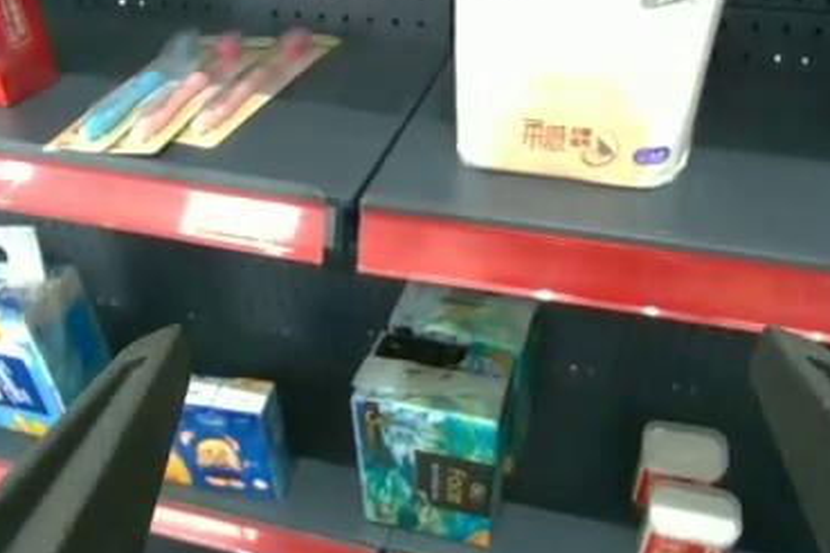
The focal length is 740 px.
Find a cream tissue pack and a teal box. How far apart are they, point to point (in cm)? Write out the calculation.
Cream tissue pack: pixel (583, 39), depth ~ 44.0 cm
Teal box: pixel (19, 331), depth ~ 71.2 cm
Offset in the image plane ~ 51.0 cm
Depth offset = 71.2 - 44.0 = 27.2 cm
Straight-line distance = sqrt(offset in the image plane**2 + depth offset**2) = sqrt(51.0**2 + 27.2**2) = 57.8 cm
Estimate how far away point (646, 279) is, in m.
0.451
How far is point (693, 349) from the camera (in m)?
0.777
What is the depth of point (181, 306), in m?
0.913
